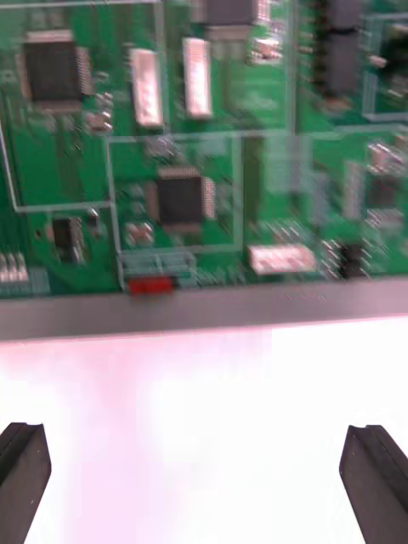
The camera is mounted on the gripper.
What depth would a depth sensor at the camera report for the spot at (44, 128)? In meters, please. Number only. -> 0.065
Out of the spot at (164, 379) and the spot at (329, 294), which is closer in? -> spot at (329, 294)
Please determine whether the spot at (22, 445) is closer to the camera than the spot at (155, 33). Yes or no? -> No
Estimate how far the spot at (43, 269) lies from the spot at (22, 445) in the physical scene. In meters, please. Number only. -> 0.049
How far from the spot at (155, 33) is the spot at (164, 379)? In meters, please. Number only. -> 0.210
